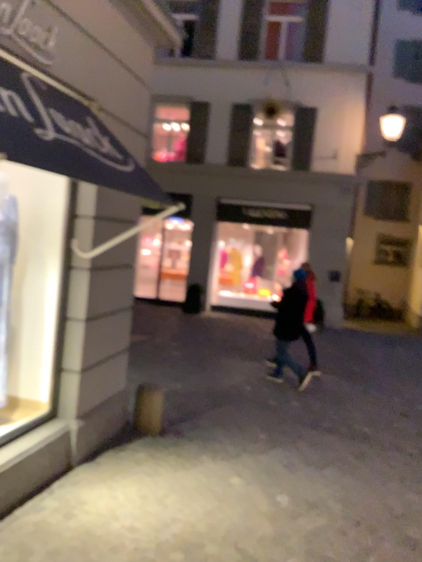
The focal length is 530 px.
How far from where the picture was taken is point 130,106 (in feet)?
14.1

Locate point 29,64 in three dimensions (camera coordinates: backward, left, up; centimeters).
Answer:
(-304, 105, 125)

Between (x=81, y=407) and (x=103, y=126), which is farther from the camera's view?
(x=81, y=407)

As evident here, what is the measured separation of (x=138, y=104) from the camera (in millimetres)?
4408

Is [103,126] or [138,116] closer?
[103,126]

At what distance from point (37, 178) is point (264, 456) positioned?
3046mm

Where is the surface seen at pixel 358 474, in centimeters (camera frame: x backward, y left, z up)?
(-455, -124, -163)

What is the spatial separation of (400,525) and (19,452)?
2.68m

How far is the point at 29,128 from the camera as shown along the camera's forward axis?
236cm

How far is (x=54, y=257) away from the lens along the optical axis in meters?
4.18

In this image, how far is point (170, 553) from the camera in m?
3.17

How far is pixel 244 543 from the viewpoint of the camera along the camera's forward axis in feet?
11.1

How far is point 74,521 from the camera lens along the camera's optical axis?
3360mm

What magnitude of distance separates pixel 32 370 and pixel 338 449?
284 cm

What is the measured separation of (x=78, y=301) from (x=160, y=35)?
2371 mm

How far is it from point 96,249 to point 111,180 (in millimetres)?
1610

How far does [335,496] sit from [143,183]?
9.23ft

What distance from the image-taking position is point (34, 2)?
10.1 feet

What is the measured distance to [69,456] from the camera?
413cm

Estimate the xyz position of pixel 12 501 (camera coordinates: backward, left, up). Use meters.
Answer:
(-3.45, 1.27, -1.41)
